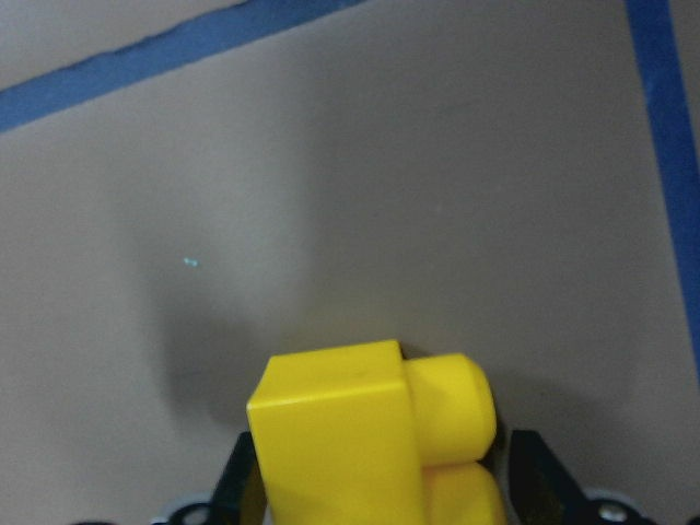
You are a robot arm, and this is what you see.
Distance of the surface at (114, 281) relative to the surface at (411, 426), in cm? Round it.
It's about 10 cm.

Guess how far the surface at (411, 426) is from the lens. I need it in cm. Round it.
The surface at (411, 426) sits about 12 cm away.

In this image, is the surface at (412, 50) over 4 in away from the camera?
yes

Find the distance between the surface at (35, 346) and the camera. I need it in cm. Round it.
Close to 17 cm.

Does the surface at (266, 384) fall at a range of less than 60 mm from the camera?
no

